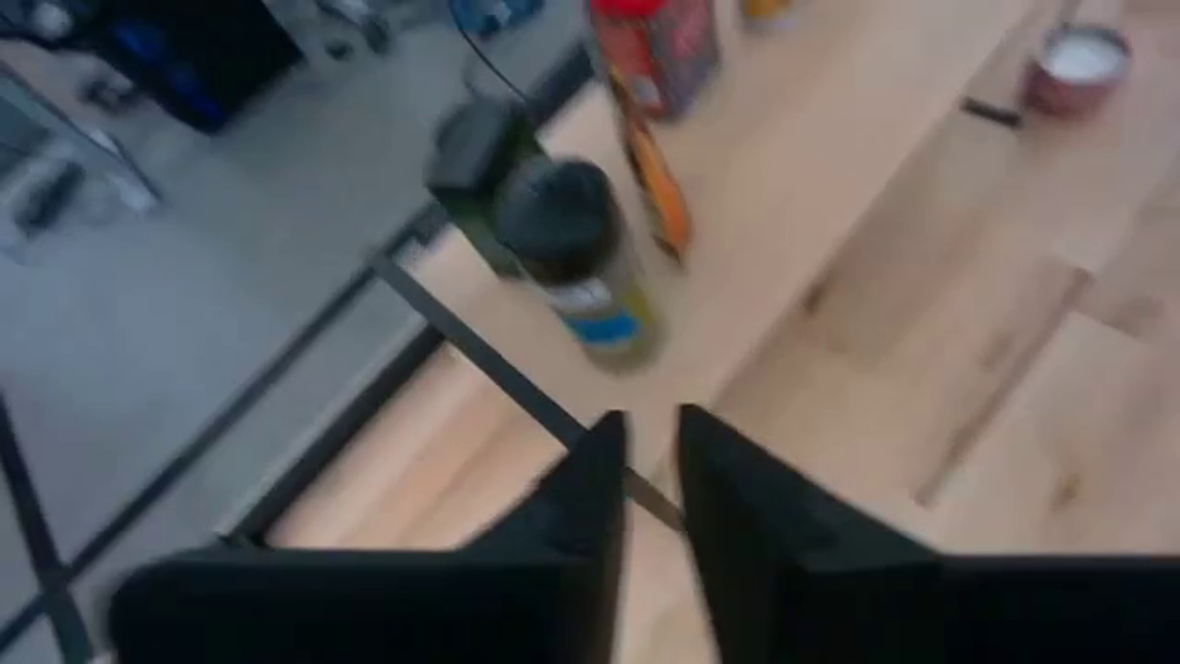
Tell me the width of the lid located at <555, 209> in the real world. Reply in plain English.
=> 0.044 m or so.
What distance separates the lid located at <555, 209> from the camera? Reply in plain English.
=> Its depth is about 0.213 m.
